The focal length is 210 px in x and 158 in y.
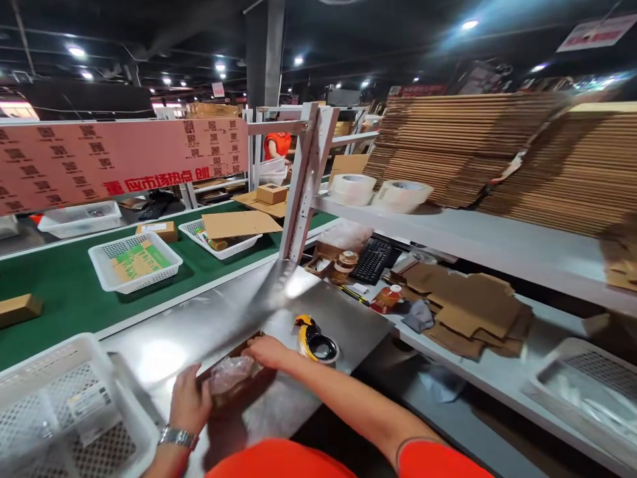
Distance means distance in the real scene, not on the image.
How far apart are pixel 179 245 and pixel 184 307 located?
1.876ft

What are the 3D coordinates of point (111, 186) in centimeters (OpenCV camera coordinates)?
(-37.5, -13.0, 29.0)

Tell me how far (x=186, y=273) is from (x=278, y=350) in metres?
0.669

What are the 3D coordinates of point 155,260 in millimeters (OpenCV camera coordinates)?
(-772, 141, 836)

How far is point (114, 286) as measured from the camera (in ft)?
2.080

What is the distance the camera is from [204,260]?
98.6cm

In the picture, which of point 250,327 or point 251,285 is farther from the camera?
point 251,285

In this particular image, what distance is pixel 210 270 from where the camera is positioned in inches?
37.96

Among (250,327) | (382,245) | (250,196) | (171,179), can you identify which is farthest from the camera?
(250,196)

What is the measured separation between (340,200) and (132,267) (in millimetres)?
1023

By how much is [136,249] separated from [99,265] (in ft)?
0.687

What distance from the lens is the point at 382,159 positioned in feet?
2.641

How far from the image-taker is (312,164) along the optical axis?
0.711m

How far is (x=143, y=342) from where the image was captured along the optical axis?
23.39 inches

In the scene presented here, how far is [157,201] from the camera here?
1484 millimetres

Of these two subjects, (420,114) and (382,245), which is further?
(382,245)

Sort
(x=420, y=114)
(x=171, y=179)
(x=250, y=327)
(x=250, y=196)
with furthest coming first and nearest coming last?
(x=250, y=196) > (x=250, y=327) > (x=420, y=114) > (x=171, y=179)

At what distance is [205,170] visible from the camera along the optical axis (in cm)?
42.9

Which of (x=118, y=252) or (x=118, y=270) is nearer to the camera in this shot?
(x=118, y=270)

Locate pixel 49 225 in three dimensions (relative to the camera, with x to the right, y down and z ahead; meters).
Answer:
(-1.584, -0.104, 0.826)

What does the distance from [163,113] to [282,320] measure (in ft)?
4.932

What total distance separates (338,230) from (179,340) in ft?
3.111

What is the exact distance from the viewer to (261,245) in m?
1.162
